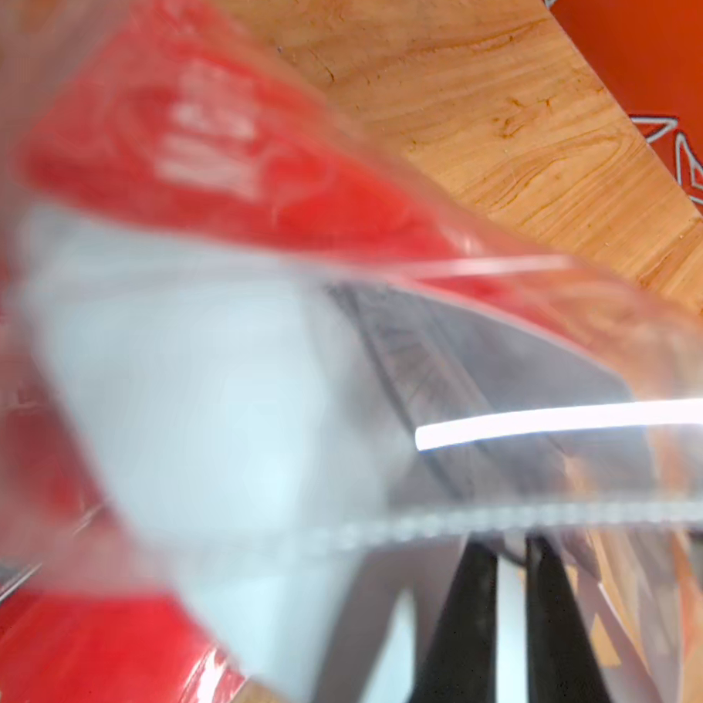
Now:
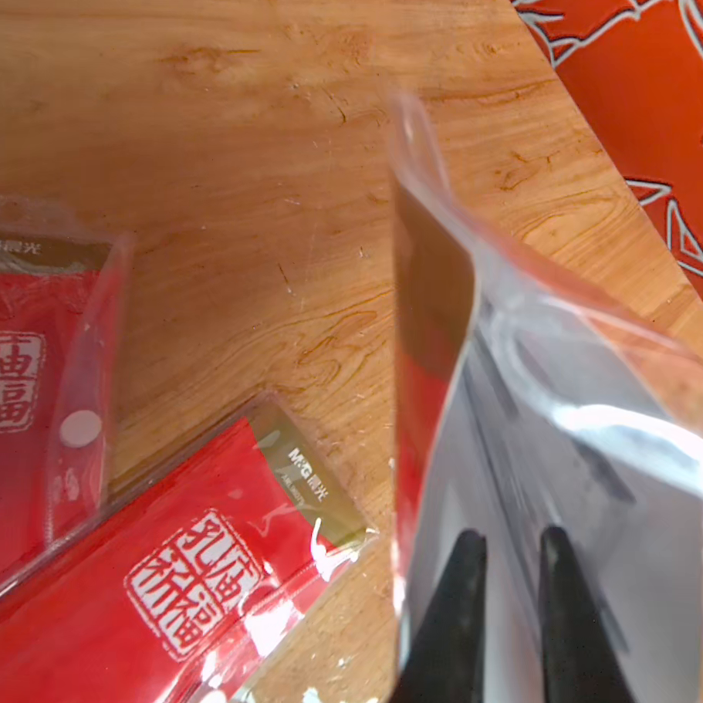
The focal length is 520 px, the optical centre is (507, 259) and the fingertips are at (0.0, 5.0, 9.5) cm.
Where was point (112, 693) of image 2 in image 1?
[157, 650]
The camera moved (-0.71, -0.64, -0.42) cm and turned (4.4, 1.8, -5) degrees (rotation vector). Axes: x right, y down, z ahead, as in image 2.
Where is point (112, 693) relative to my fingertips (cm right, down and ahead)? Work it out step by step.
Same point in image 1: (157, 650)
Lens distortion: small, but non-square pixels can throw off triangulation
Depth ≈ 17.2 cm
Right of the camera ≈ -13.1 cm
Down from the camera ≈ 13.5 cm
From the fingertips = (right, down, depth) − fingertips = (-13.1, 13.5, 17.2) − (0.0, 5.0, 9.5) = (-13.1, 8.5, 7.7) cm
Between the fingers? no
